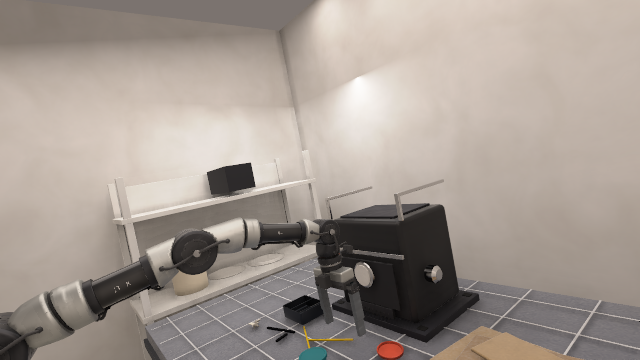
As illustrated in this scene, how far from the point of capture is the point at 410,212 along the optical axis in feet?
3.818

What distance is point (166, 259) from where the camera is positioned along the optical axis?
0.690m

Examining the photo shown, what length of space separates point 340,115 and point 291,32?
2.917 ft

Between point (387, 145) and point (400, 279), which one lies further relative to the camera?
point (387, 145)

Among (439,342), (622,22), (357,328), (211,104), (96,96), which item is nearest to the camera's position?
(357,328)

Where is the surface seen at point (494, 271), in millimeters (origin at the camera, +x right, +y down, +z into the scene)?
(919, 482, 1737)

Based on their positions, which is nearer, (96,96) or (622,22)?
(622,22)

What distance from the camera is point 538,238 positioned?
154.4cm

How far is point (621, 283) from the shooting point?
1333 mm

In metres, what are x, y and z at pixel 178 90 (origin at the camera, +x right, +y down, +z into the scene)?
(-0.994, -0.628, 2.315)

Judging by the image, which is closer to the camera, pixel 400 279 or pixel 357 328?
pixel 357 328

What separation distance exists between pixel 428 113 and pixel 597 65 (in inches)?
29.87

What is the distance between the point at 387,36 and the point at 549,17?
860 mm

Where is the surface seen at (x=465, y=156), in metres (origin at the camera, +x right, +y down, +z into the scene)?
(0.773, -0.125, 1.752)

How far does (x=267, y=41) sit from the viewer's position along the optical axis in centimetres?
278.8

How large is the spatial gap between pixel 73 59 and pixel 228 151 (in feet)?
3.500

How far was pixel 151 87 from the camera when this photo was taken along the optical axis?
221.1 cm

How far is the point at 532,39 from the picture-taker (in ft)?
4.681

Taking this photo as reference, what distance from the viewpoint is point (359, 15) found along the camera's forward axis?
7.043 feet

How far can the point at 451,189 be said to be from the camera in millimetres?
1849

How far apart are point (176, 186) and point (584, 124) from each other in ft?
7.196

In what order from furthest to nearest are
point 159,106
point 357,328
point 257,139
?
point 257,139 → point 159,106 → point 357,328

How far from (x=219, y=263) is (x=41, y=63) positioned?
158.1 cm
